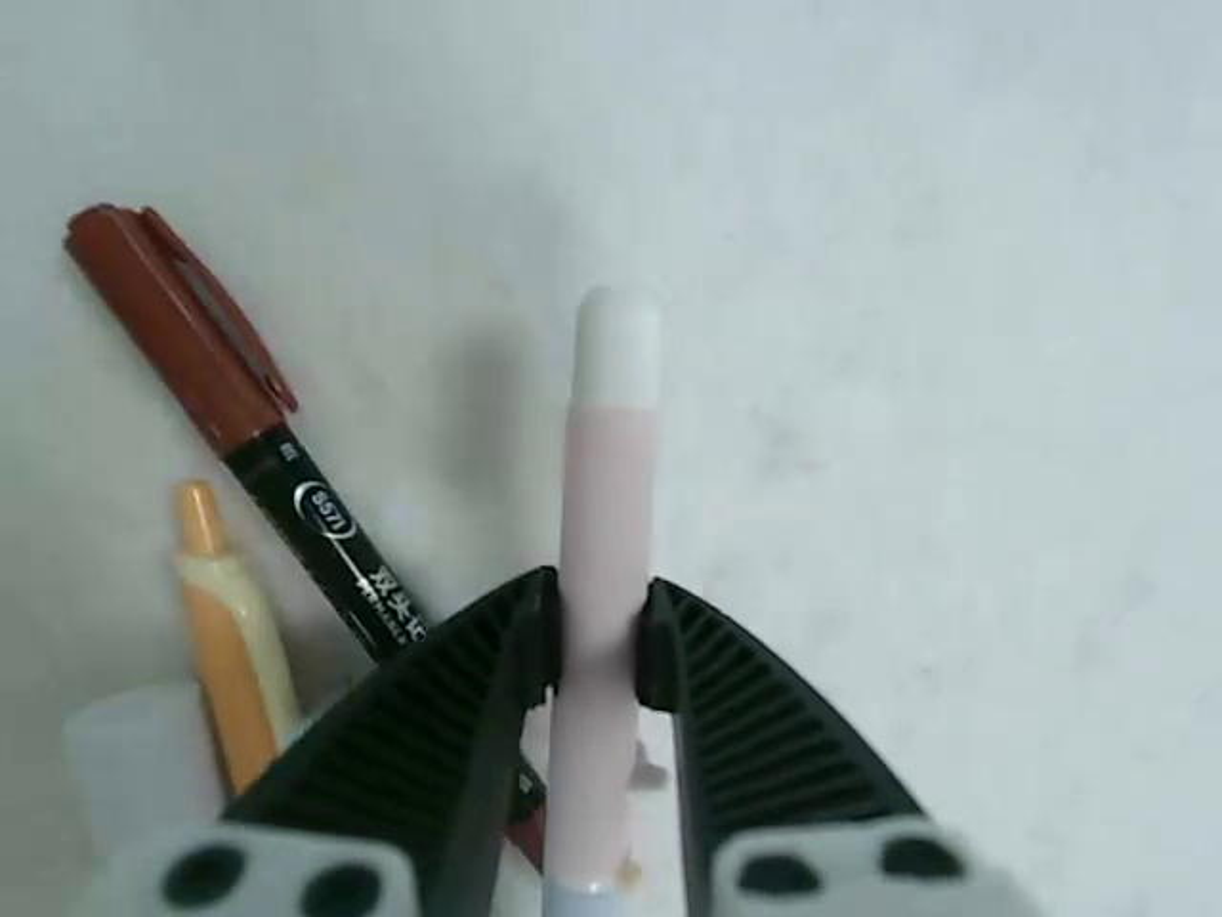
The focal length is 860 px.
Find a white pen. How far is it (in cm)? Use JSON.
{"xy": [613, 438], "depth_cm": 12.2}
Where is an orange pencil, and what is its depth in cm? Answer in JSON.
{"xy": [228, 621], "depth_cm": 14.0}
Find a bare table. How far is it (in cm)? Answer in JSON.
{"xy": [953, 287], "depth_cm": 14.5}
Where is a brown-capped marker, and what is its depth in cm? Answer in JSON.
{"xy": [180, 327], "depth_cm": 13.2}
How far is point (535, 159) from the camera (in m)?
0.138
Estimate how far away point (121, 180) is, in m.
0.135
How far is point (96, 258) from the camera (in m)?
0.129
